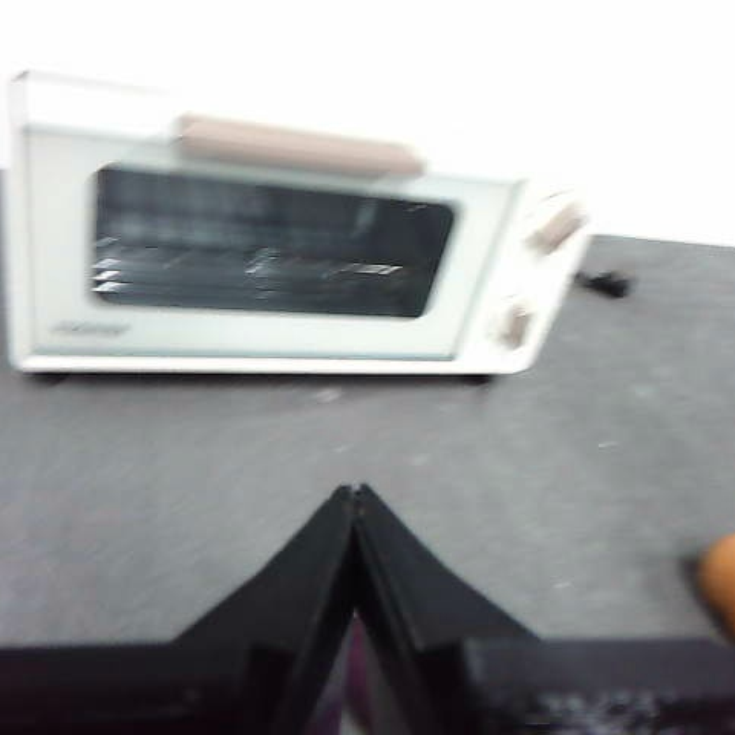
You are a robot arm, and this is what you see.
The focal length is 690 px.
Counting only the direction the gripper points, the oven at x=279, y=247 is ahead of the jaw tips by 0.324 metres.
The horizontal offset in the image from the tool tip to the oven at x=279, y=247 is 0.047 metres to the left.
